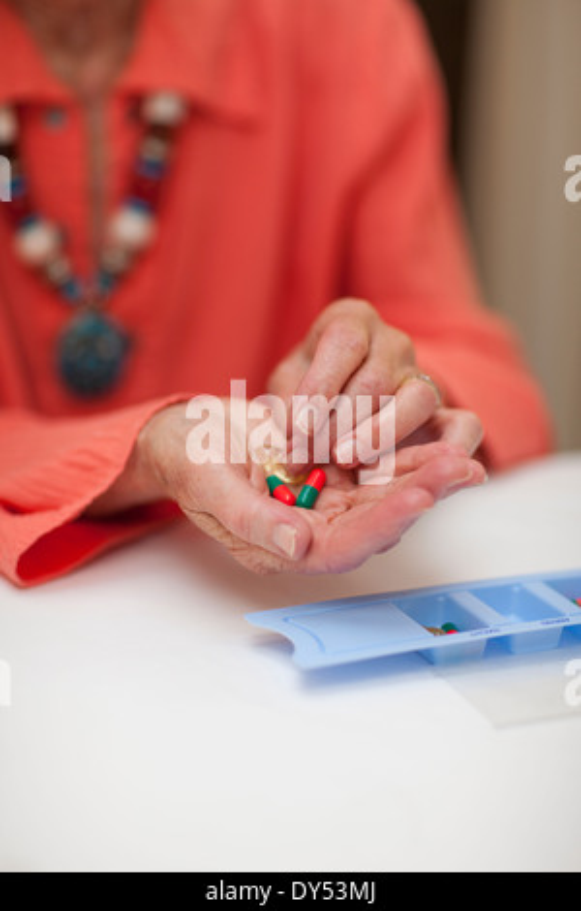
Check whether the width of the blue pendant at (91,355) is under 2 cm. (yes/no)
no
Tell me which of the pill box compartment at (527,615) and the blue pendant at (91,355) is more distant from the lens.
blue pendant
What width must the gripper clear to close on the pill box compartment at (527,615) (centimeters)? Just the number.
2.9
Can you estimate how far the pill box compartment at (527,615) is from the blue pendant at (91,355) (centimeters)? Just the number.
37.0
